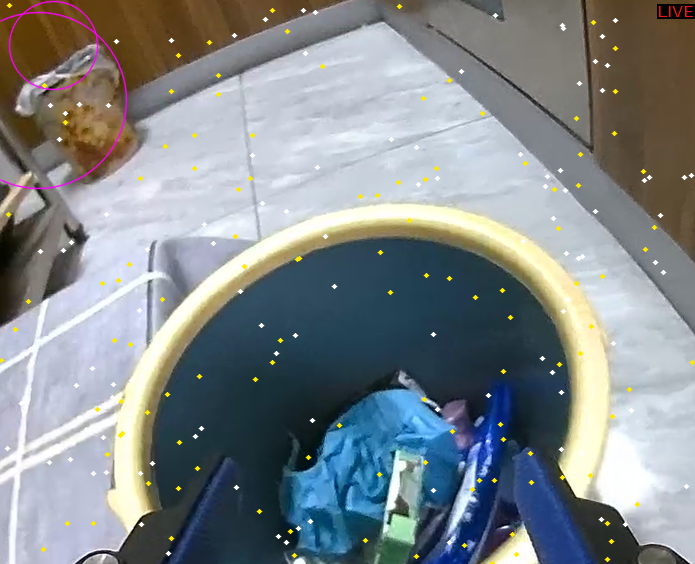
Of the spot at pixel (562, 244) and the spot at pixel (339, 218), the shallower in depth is the spot at pixel (339, 218).
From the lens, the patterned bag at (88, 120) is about 115cm away.
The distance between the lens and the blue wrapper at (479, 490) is 31cm.
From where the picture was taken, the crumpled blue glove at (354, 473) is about 37cm away.
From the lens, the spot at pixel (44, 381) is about 38cm away.
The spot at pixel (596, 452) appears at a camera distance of 18cm.
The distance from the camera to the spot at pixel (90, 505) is 28cm.
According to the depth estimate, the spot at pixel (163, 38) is 132cm from the camera.
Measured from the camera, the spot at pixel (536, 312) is 27cm away.
